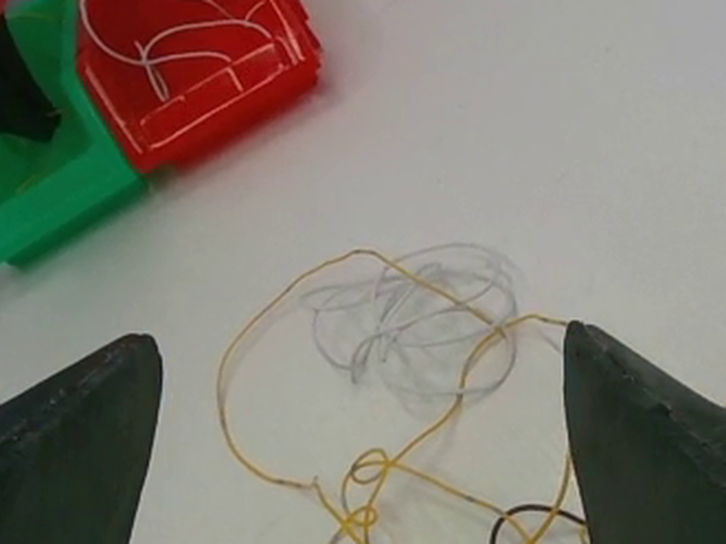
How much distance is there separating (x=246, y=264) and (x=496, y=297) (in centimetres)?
14.1

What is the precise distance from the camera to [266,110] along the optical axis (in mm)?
494

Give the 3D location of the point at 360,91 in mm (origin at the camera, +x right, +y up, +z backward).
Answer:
(-1, 99, -472)

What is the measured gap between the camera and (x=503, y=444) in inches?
12.03

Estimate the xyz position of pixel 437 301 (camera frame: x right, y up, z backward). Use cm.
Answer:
(3.1, -1.2, -35.8)

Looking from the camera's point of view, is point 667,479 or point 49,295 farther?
point 49,295

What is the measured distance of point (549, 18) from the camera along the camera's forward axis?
0.43 meters

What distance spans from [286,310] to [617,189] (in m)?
0.15

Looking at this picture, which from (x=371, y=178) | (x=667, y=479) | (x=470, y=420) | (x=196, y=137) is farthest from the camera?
(x=196, y=137)

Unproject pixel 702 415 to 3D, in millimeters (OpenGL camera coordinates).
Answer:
(40, -17, -100)

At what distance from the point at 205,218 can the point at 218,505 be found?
0.570ft

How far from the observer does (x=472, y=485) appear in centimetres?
30.2

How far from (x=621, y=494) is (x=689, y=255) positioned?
0.728 feet

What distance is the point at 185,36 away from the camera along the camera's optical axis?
566 millimetres

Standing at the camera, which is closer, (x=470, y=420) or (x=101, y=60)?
(x=470, y=420)

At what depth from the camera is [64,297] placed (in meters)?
0.49

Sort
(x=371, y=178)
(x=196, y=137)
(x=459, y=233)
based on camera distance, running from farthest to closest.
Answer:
(x=196, y=137) → (x=371, y=178) → (x=459, y=233)

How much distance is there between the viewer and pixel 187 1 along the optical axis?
58.2 centimetres

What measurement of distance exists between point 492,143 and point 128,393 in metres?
0.29

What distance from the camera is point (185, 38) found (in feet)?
1.85

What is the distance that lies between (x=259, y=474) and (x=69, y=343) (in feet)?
0.55

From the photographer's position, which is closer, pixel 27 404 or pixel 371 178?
pixel 27 404

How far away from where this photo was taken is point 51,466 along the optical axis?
0.340ft
